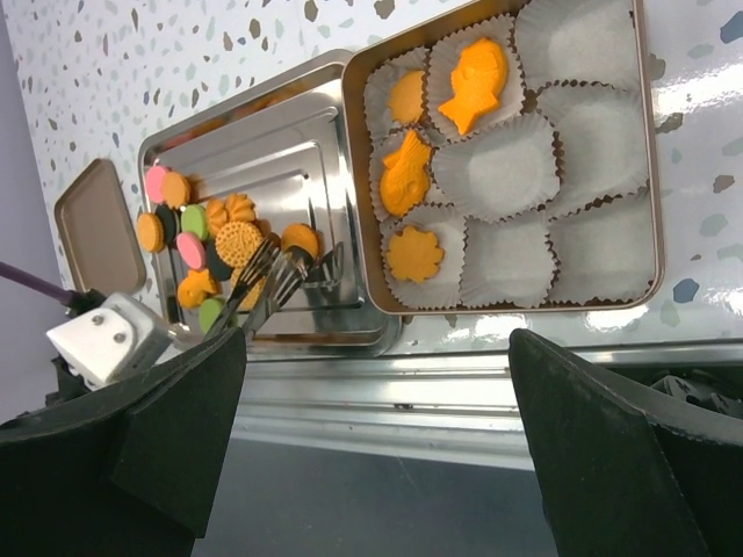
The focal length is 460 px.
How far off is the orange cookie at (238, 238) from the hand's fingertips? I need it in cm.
34.1 cm
